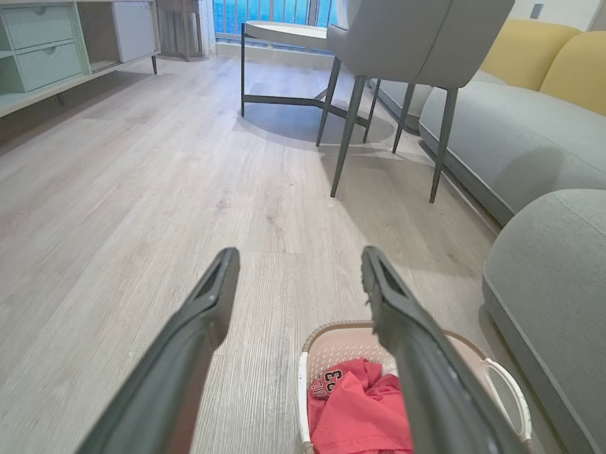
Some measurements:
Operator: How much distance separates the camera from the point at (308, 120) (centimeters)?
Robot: ~176.9 cm
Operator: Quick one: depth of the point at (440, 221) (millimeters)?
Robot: ~1051 mm
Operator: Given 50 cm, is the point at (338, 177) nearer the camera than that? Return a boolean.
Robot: False
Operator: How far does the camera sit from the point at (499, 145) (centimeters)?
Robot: ~101.9 cm
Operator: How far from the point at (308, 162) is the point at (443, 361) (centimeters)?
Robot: ~129.8 cm
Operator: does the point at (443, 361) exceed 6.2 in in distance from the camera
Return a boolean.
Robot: False
